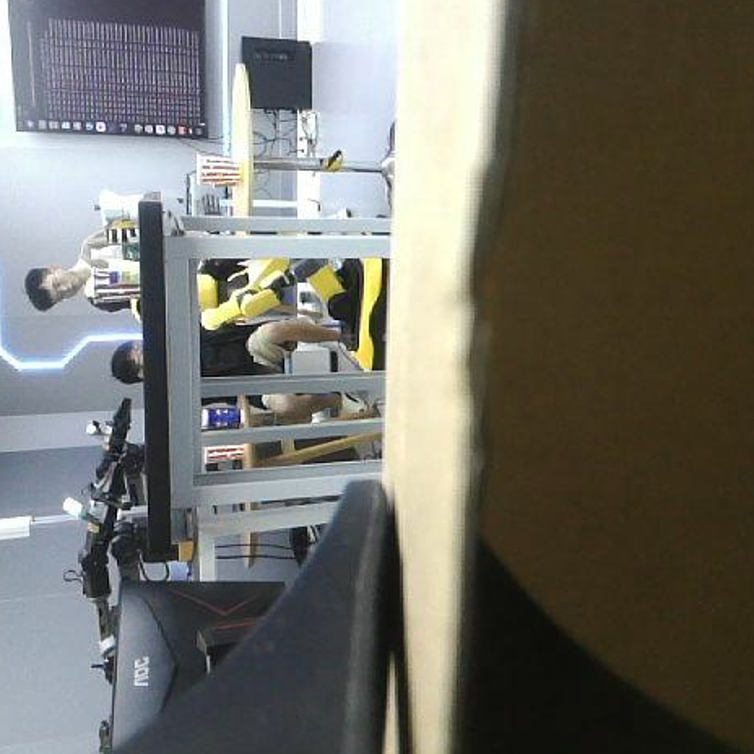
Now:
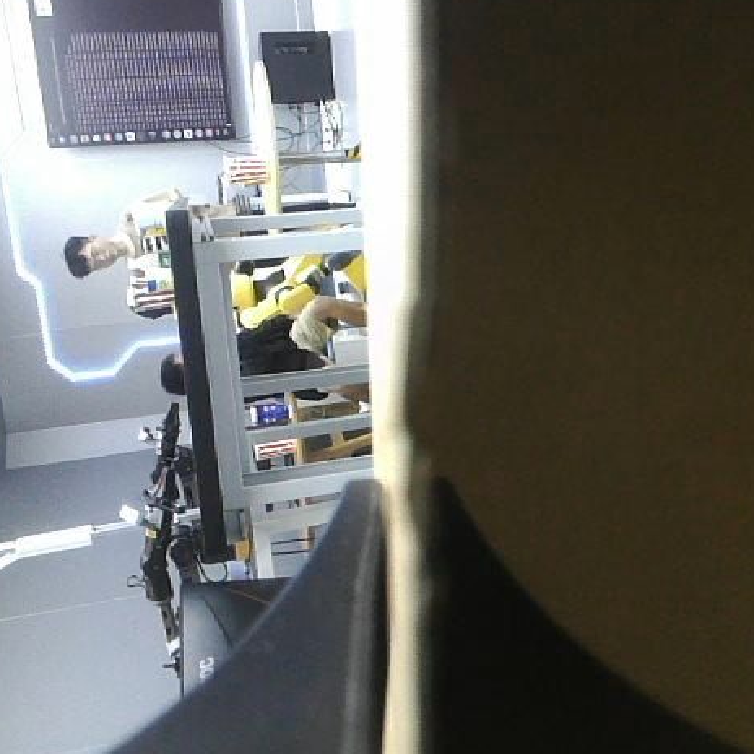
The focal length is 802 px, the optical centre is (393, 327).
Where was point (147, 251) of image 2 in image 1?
[111, 242]
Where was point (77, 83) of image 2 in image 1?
[50, 69]
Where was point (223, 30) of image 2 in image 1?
[204, 29]
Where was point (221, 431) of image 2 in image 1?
[176, 429]
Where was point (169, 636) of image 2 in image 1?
[103, 634]
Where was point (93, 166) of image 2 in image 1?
[60, 153]
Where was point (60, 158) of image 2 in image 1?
[27, 142]
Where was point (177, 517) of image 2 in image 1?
[122, 513]
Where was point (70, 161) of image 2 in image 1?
[37, 147]
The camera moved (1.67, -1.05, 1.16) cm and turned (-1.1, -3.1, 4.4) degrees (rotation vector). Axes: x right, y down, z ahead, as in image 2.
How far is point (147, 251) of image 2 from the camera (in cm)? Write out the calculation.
Same point in image 1: (111, 242)
Lens distortion: small
With the camera's turn undone = (111, 242) rotated by (1.1, 3.1, -4.4) degrees = (152, 248)
Disparity in x = 152 - 147 = 5 px, too small to triangulate
Depth by eye ≈ 264.2 cm
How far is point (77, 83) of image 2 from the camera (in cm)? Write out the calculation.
Same point in image 1: (50, 69)
Lens distortion: small
With the camera's turn undone = (50, 69) rotated by (1.1, 3.1, -4.4) degrees = (79, 83)
Disparity in x = 79 - 77 = 2 px, too small to triangulate
Depth by eye ≈ 532.6 cm
